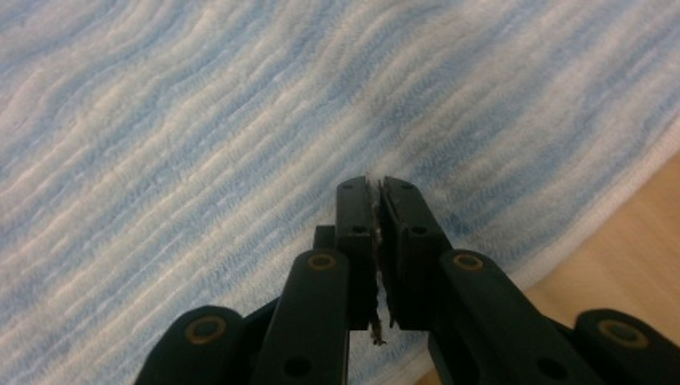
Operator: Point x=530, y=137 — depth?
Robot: 4.5 inches
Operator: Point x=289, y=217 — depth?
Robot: 4.6 inches
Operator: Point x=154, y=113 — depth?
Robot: 4.7 inches
